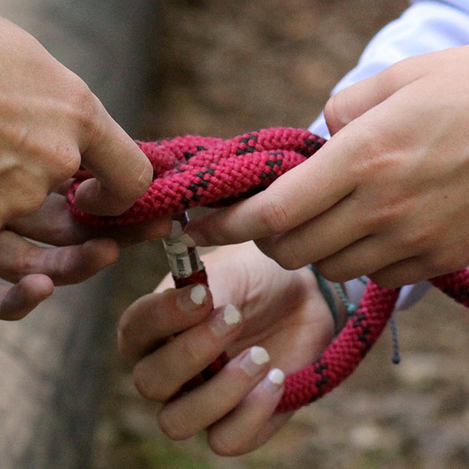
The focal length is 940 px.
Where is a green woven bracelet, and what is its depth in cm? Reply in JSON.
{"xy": [327, 296], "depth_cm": 45.6}
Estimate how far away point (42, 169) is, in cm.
28.2
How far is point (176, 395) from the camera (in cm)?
40.5
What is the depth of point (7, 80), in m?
0.270
